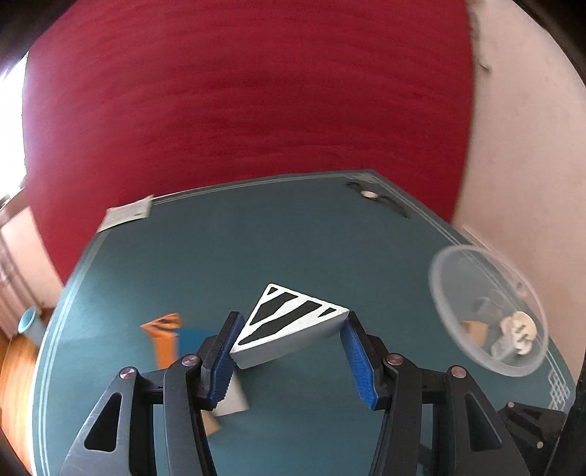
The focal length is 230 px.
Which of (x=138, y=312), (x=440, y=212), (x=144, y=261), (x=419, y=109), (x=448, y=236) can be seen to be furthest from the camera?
(x=440, y=212)

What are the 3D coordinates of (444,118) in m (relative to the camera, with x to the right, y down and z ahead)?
(0.523, -0.486, 0.547)

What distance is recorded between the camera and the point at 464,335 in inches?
6.77

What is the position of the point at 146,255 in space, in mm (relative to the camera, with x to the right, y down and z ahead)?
(-249, -3, 322)

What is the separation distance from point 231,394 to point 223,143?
0.533 meters

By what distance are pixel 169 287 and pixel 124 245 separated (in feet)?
0.607

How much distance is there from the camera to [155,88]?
13.81 inches

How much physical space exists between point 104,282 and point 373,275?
41.7 cm

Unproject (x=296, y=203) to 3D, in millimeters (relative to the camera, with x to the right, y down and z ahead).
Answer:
(2, -108, 443)

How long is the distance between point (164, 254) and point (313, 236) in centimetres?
24.6

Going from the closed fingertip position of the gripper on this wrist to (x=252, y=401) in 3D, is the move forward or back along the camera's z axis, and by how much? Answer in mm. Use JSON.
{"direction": "forward", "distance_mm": 39}

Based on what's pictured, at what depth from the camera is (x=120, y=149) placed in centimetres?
40.7

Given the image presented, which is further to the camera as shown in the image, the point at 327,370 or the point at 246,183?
the point at 246,183

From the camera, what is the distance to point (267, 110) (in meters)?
0.469

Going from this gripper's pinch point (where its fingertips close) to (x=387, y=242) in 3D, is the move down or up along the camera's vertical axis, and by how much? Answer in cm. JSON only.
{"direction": "up", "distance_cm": 5.9}

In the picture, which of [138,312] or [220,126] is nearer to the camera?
[138,312]

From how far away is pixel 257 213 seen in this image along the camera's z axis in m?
0.415

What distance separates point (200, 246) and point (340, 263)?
21.9 cm

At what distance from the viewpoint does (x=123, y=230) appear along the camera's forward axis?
389mm

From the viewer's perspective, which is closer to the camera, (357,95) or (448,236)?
(448,236)

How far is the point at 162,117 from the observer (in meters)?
0.404

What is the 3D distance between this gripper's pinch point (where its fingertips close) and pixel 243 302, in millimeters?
143

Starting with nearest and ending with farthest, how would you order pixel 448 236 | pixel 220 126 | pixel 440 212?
pixel 448 236, pixel 220 126, pixel 440 212

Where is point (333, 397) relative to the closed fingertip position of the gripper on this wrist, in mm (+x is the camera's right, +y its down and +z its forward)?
(35, 91, 43)

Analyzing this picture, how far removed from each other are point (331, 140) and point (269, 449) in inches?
25.29

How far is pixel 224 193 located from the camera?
0.490 metres

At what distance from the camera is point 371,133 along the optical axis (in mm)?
555
